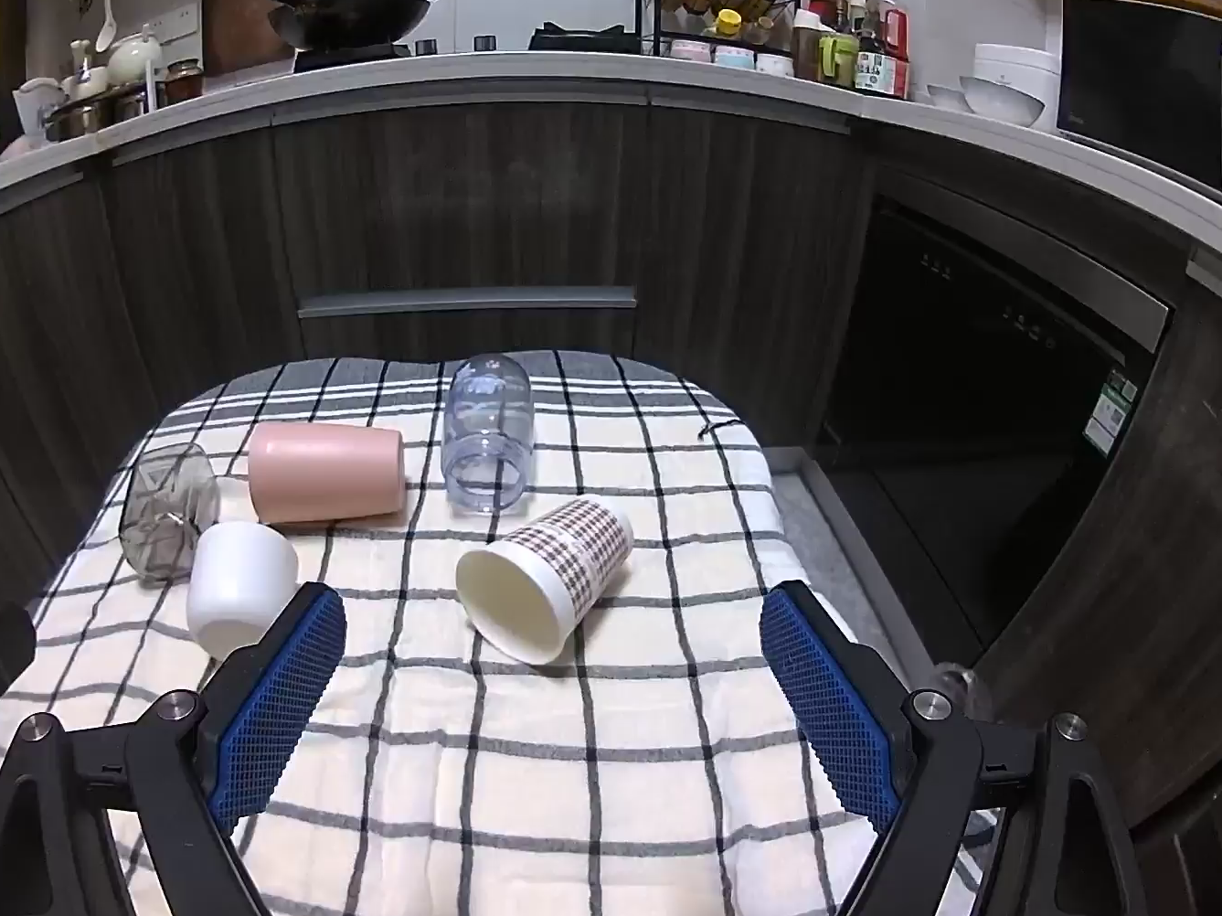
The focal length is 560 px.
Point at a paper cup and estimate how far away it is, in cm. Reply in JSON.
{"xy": [525, 587], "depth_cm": 27.0}
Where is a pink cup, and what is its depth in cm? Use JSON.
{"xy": [307, 471], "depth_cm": 35.0}
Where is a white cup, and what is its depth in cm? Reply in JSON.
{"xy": [247, 566], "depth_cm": 27.0}
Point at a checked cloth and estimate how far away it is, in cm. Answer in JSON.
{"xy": [622, 818], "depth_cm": 21.7}
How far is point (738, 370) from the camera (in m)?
1.00
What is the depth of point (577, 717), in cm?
26.6
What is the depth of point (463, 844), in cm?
20.4
